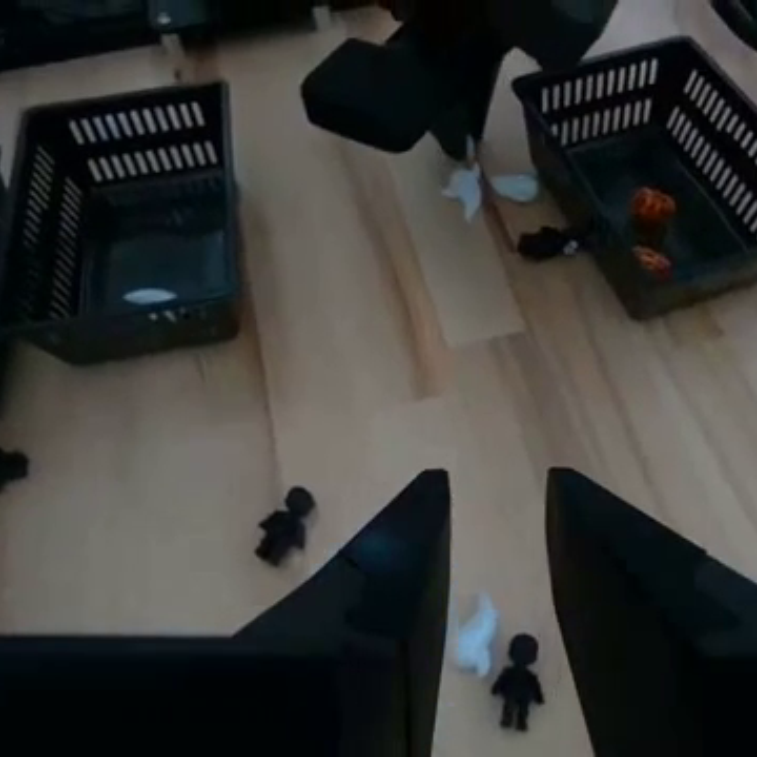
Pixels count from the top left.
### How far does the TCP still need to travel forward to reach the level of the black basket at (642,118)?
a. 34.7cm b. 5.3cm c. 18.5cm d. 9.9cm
a

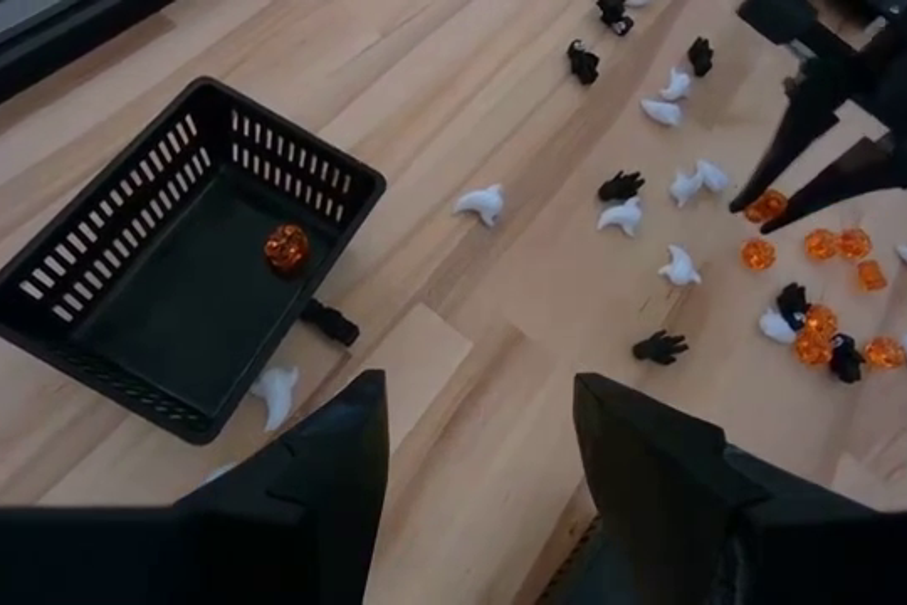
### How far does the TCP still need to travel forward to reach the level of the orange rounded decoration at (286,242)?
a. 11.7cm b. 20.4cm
b

